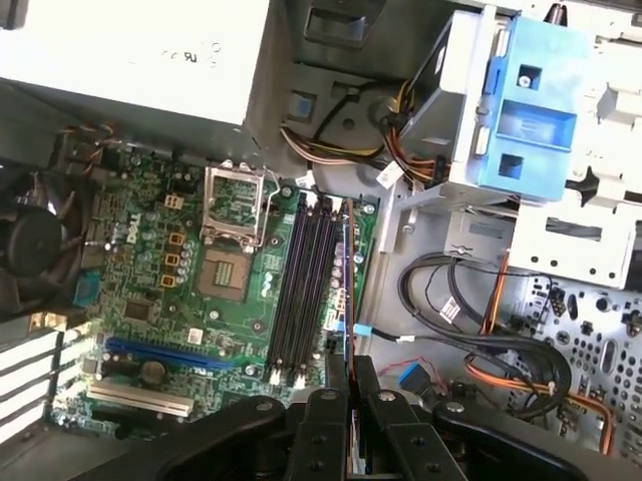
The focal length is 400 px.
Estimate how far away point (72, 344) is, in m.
0.342
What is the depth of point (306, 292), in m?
0.336
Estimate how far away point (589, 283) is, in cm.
20.5
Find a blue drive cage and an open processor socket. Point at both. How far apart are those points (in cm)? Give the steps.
Blue drive cage: pixel (532, 111), depth ≈ 19.0 cm
Open processor socket: pixel (222, 273), depth ≈ 34.0 cm
Difference across the image ≈ 20.7 cm
Depth difference = 34.0 - 19.0 = 15.0 cm
Distance = √(difference across the image² + depth difference²) = √(20.7² + 15.0²) = 25.6 cm
